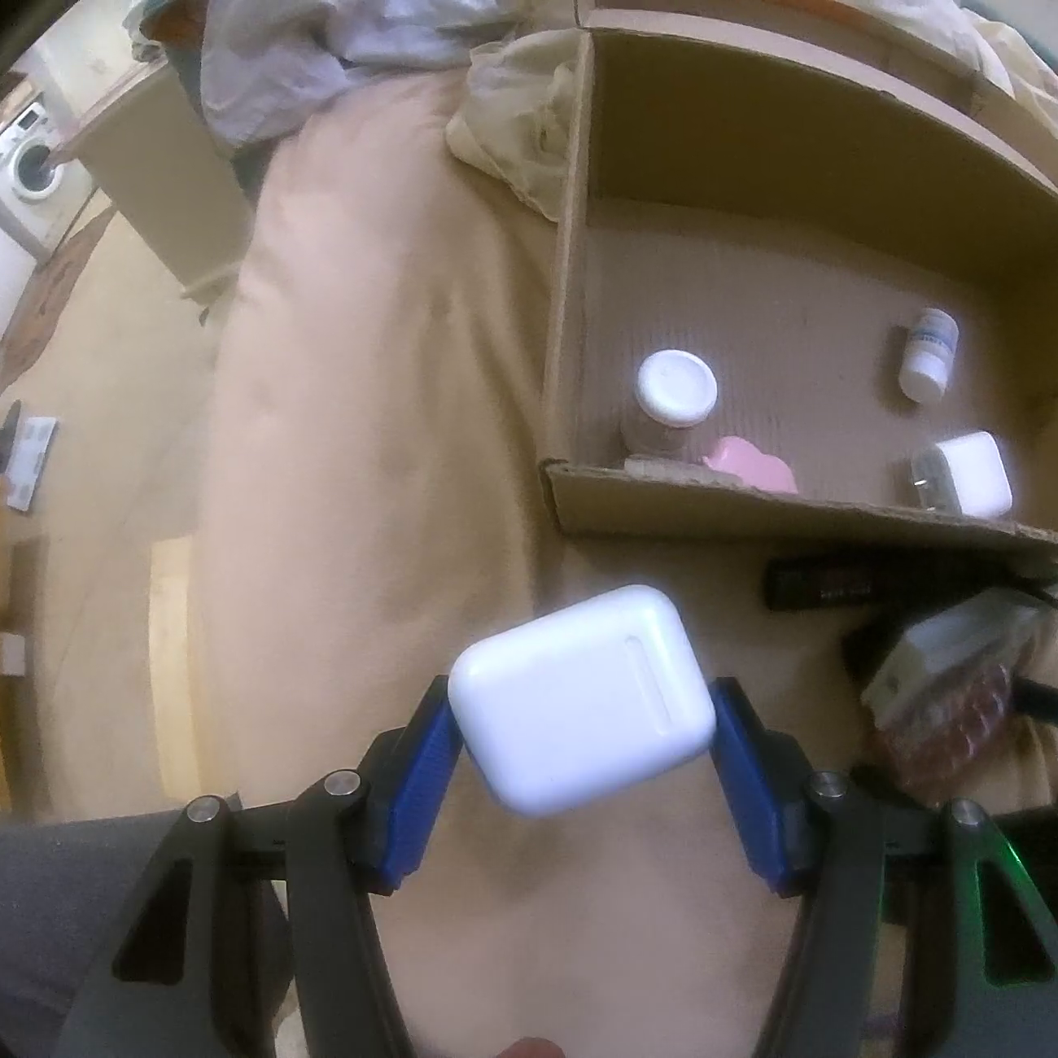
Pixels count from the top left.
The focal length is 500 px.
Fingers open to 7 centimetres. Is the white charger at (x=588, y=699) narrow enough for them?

yes

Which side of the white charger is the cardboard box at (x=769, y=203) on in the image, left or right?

right

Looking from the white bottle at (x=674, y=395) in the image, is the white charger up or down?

down

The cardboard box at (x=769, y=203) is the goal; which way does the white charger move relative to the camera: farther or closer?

farther

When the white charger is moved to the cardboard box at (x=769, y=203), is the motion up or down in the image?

up

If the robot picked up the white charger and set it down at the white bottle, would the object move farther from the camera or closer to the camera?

farther

